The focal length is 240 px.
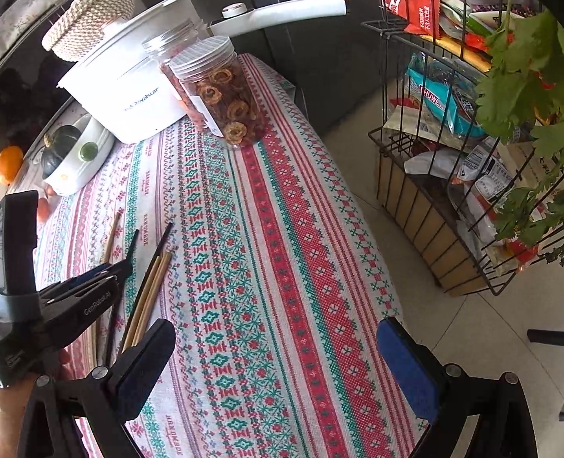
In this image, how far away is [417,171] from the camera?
281 millimetres

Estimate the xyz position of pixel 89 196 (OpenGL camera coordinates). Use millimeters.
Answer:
(-316, 62, -304)

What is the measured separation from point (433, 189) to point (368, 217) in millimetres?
225

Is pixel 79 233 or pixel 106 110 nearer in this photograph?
pixel 106 110

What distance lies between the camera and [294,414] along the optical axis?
5.09 inches

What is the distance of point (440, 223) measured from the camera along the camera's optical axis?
0.28 m

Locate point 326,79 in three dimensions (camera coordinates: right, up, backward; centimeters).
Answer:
(10.4, 35.1, -48.2)

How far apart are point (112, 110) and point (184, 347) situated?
0.30 metres

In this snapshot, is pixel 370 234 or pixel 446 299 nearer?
pixel 370 234

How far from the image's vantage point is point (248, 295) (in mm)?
179

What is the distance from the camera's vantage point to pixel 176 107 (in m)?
0.28

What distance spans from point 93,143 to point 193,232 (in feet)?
0.78

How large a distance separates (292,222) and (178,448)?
224 mm

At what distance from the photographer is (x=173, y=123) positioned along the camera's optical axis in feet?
0.96

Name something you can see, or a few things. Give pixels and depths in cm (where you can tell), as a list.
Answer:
- chopsticks [154,284]: 20.0 cm
- wire rack [452,210]

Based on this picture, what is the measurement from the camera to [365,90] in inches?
24.02

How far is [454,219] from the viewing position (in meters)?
0.26

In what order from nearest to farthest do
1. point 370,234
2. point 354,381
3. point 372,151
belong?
1. point 354,381
2. point 370,234
3. point 372,151
